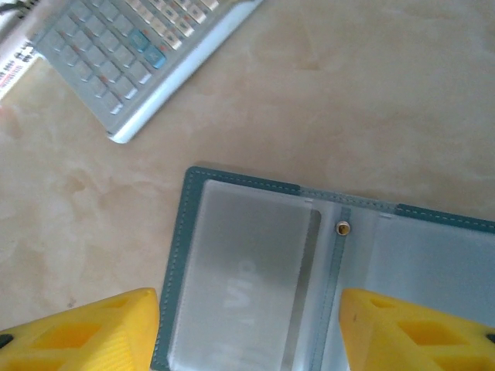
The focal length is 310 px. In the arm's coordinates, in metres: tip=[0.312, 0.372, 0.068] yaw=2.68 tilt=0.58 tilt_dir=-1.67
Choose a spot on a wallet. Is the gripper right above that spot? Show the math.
Wallet: pixel (255, 255)
Where the gripper would land: (272, 274)
Gap right in the picture ≈ -0.009 m
Gap up in the picture ≈ 0.009 m
Picture right, in the arm's axes = (cos(yaw), sin(yaw)) = (cos(2.68), sin(2.68)) = (-0.895, 0.445)
Picture up, in the arm's axes = (-sin(yaw), cos(yaw)) = (-0.445, -0.895)
Move = gap right × picture right + gap up × picture up = -0.009 × (-0.895, 0.445) + 0.009 × (-0.445, -0.895) = (0.004, -0.012) m
New position = tip + move = (0.312, 0.372) + (0.004, -0.012) = (0.316, 0.360) m
Distance to move = √(0.004² + (-0.012)²) = 0.013 m
Lined up (within 0.02 m)? 0.013 < 0.02, so yes
